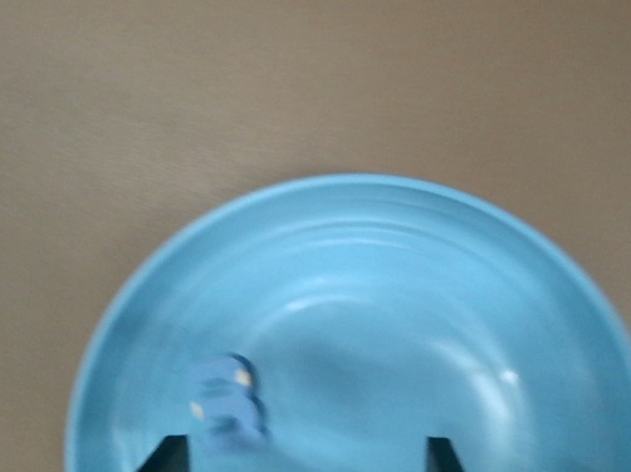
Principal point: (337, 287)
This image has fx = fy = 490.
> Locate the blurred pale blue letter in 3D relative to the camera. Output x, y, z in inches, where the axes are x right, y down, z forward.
(-1.6, 1.7, 7.1)
